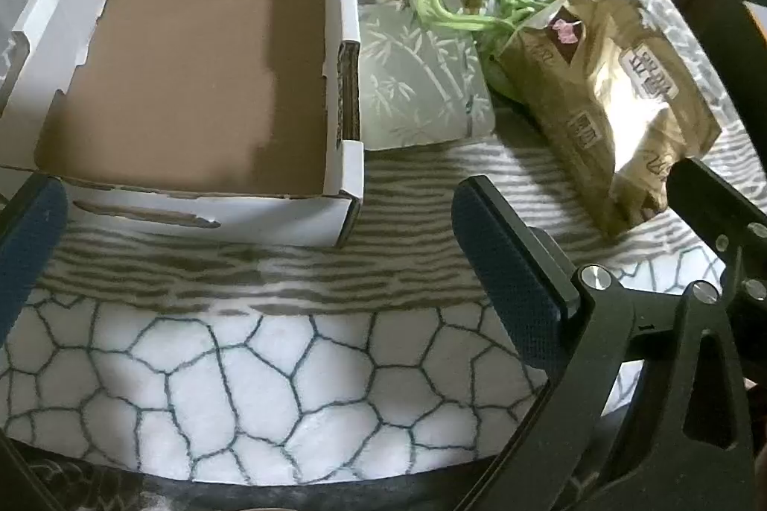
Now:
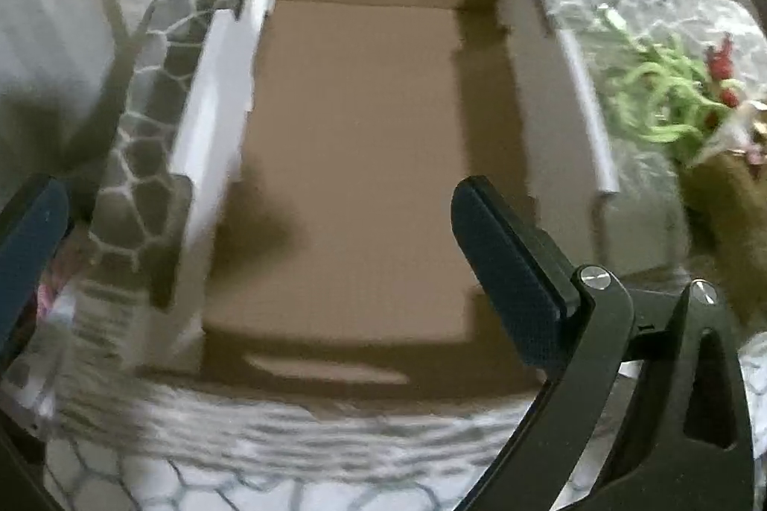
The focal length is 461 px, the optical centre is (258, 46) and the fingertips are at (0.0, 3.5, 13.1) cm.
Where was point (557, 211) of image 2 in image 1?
[330, 77]
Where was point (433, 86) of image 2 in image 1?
out of view
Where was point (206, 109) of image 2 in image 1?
out of view
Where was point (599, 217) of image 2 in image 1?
[342, 64]
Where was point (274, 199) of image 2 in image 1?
[106, 78]
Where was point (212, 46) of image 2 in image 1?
out of view
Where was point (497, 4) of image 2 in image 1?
out of view
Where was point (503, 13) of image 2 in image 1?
out of view
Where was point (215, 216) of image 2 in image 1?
[56, 85]
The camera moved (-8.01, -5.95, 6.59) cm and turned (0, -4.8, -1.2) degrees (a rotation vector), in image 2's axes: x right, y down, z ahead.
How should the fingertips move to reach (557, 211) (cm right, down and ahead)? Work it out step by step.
Same point in image 1: (330, 77)
Lens distortion: too large to triangulate
Depth by eye ≈ 17.1 cm
Right of the camera ≈ 13.9 cm
Down from the camera ≈ 7.7 cm
Offset = (right, down, depth) - fingertips = (13.9, 7.7, 17.1) - (0.0, 3.5, 13.1) = (13.9, 4.2, 4.0) cm
Would the fingertips close on that exact spot? no
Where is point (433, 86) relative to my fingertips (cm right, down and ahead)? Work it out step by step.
Same point in image 1: out of view, so can't triangulate
Depth by eye ≈ 25.6 cm
Right of the camera ≈ 10.2 cm
Down from the camera ≈ 2.4 cm
Offset = (right, down, depth) - fingertips = (10.2, 2.4, 25.6) - (0.0, 3.5, 13.1) = (10.2, -1.1, 12.5) cm
Would the fingertips close on that exact spot? no
